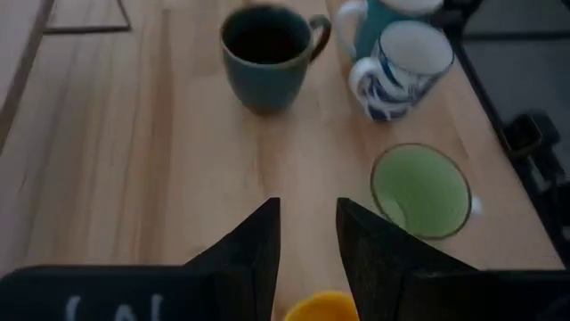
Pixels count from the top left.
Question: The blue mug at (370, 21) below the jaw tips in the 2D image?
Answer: No.

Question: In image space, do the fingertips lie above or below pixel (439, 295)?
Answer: Above.

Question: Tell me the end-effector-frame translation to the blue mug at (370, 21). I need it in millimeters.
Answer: 95 mm right, 100 mm up, 305 mm forward.

